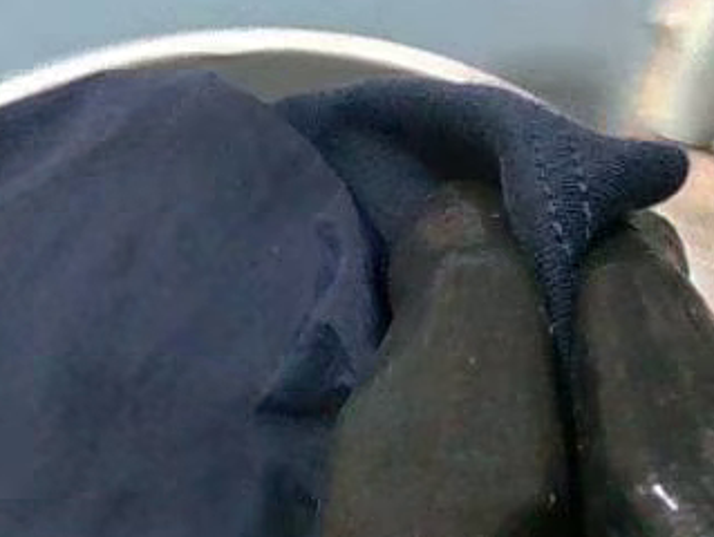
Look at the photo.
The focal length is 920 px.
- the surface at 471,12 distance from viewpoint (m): 0.408
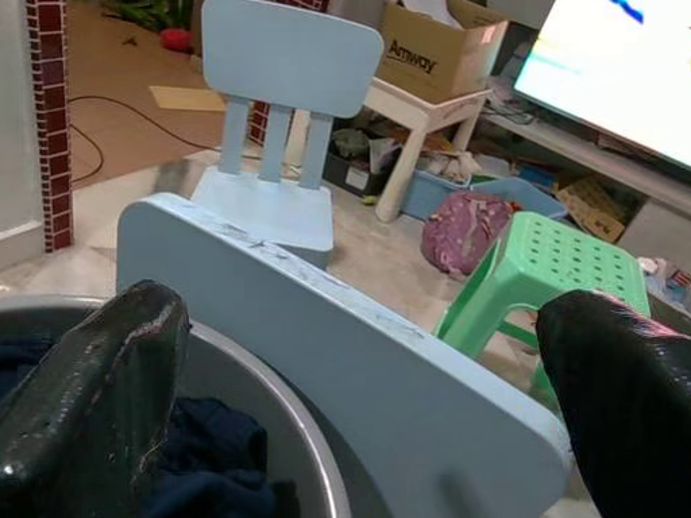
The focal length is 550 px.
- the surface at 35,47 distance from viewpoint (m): 1.002
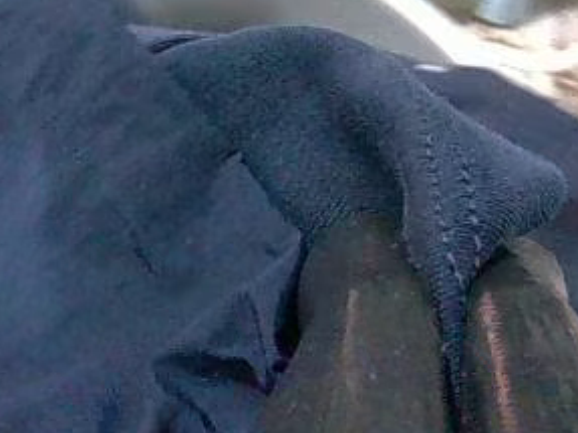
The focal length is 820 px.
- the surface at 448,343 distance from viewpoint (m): 0.068
